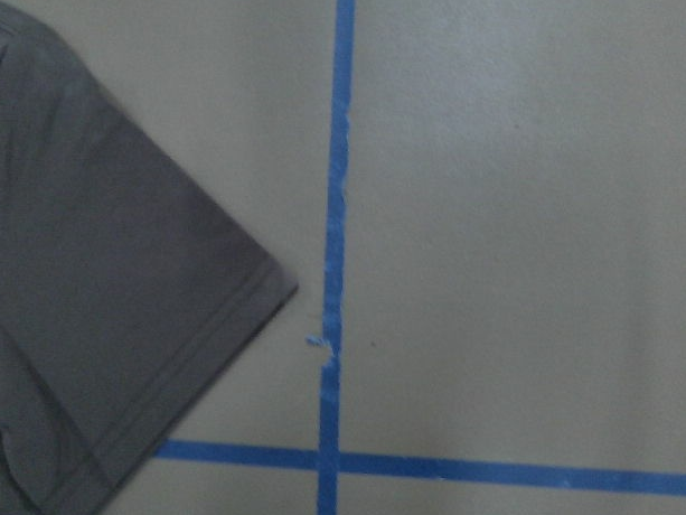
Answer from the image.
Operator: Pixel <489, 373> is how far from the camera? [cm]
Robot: 25.2
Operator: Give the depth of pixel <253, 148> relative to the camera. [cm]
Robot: 27.7
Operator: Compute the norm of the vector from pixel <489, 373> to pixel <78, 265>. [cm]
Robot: 22.3
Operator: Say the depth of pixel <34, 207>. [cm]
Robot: 28.7
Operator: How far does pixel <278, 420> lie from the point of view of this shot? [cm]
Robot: 26.1
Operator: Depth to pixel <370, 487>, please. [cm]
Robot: 25.3
